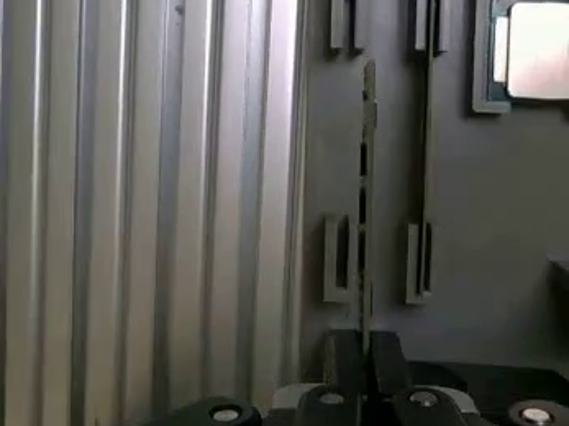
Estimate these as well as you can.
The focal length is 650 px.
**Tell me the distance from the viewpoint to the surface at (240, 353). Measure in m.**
0.319

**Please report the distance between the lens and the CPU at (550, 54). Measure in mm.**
274

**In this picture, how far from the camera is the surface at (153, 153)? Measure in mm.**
306

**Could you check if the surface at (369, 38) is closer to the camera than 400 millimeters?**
yes

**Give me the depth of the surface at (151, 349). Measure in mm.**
319

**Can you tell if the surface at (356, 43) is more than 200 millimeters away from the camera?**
yes

